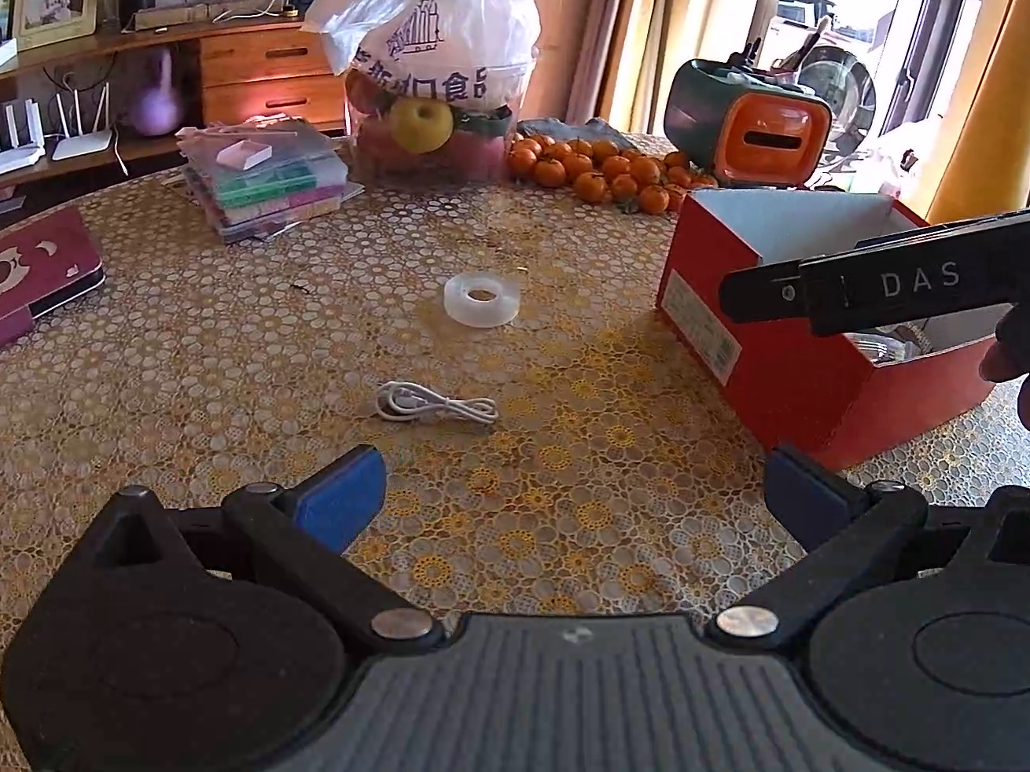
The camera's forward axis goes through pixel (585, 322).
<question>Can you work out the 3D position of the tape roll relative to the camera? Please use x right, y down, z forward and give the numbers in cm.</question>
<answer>(-6.0, -0.2, 44.6)</answer>
